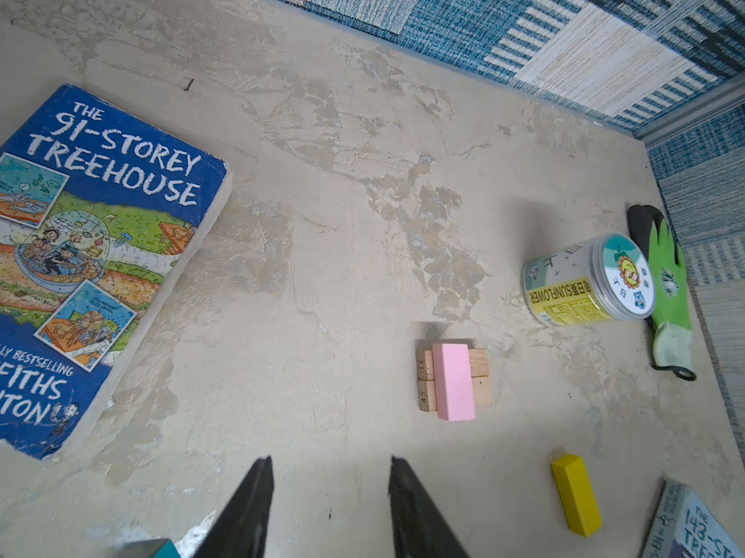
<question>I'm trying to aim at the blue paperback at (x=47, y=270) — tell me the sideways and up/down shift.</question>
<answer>Left by 17.0 centimeters and up by 0.2 centimeters.</answer>
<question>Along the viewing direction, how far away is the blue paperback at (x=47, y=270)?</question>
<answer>19.0 centimeters.</answer>
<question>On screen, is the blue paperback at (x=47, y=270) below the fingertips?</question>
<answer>No.</answer>
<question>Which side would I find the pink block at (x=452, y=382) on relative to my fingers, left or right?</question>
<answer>Right.</answer>
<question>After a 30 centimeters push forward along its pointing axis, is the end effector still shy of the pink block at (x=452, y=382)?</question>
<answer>No.</answer>
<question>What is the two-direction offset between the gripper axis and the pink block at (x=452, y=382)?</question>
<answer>Right by 10.9 centimeters and down by 11.7 centimeters.</answer>
